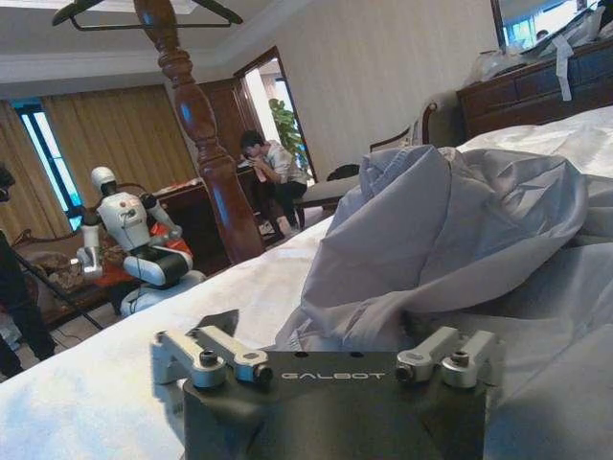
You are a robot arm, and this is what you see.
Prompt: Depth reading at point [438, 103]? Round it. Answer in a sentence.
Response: The depth of point [438, 103] is 2.8 meters.

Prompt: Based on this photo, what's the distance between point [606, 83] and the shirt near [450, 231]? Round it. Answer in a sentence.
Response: Going straight from point [606, 83] to the shirt near [450, 231] covers 2.8 meters.

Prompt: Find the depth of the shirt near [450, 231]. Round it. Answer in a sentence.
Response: The depth of the shirt near [450, 231] is 0.3 meters.

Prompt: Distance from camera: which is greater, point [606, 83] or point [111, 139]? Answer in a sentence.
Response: Of point [606, 83] and point [111, 139], the camera is farther from point [111, 139].

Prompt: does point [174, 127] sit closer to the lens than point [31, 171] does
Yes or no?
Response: no

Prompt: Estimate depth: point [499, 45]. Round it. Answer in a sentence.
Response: From the viewpoint of this photo, point [499, 45] is 2.9 meters away.

